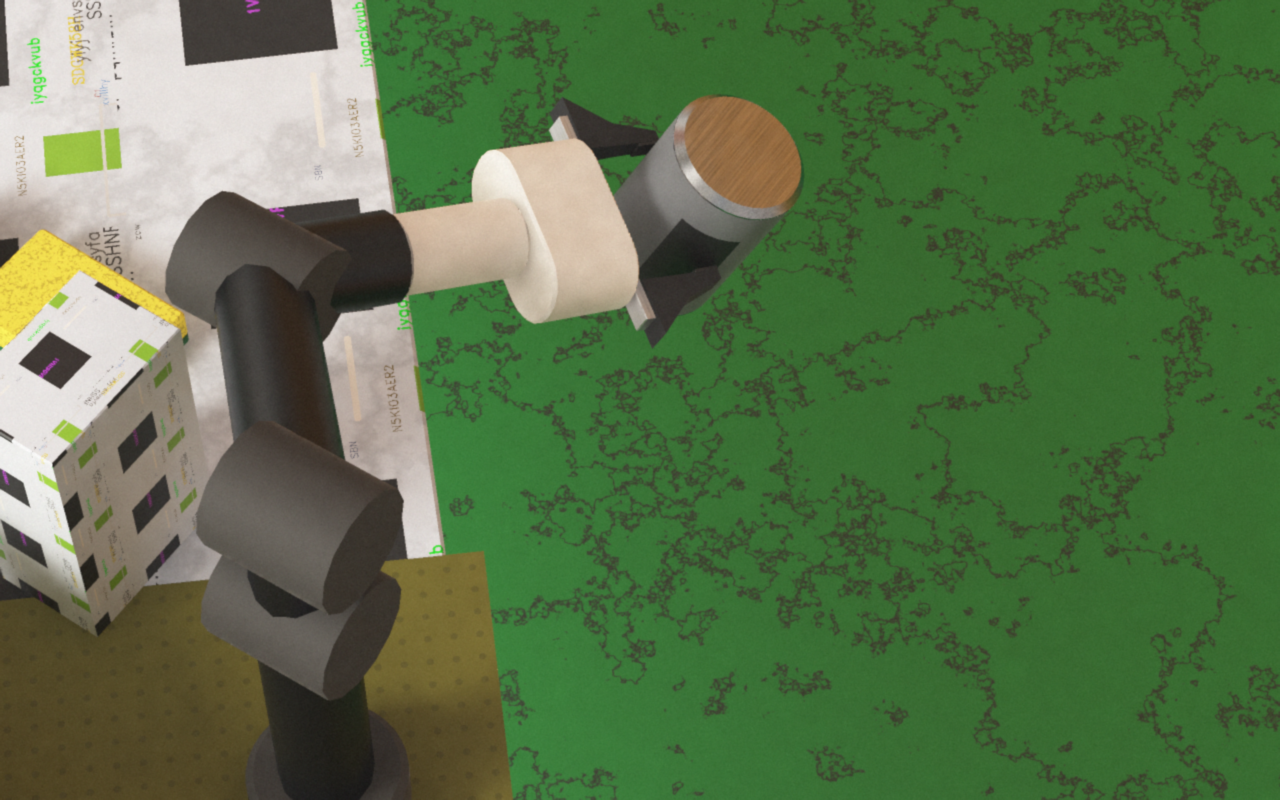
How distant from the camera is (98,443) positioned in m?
1.468

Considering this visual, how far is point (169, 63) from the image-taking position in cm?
179.2

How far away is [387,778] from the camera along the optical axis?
1490mm

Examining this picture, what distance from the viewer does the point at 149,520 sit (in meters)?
1.558

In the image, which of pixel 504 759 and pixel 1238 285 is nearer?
pixel 504 759

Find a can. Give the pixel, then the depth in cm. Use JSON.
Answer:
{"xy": [710, 189], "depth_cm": 152.4}

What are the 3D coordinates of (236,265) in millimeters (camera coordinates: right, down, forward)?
(-188, -63, 1422)

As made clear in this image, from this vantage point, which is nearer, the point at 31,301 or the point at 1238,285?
the point at 31,301

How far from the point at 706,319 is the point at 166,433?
1.112 metres

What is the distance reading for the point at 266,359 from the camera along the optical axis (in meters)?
1.364

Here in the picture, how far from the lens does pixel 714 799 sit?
2.339 metres

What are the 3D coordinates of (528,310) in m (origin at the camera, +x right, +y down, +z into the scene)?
(-0.056, -0.045, 1.525)

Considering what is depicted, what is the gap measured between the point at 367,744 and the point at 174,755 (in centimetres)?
13.0

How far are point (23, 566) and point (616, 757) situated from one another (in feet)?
2.861

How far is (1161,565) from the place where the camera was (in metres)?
2.463

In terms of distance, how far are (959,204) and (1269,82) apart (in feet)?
1.054

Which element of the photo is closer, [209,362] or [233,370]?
[233,370]

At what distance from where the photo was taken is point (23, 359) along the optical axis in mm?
1472
